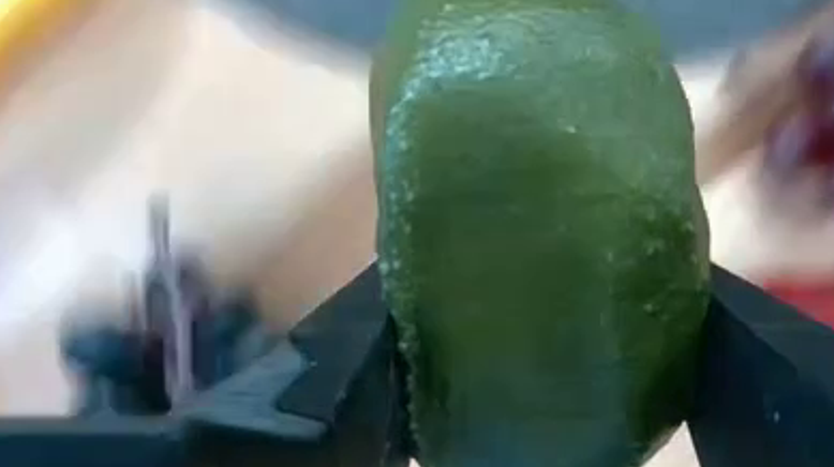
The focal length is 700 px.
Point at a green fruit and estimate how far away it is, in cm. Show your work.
Location: (543, 223)
Endpoints: (377, 235), (705, 218)
Apparent size = √((705 - 377)² + (235 - 218)²) = 328 px
Physical size ≈ 3.9 cm
Distance = focal length · physical size / apparent size = 700 · 3.9 / 328 = 8.3 cm
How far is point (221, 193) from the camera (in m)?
0.211
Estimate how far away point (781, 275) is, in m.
0.241
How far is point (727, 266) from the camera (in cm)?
23.8
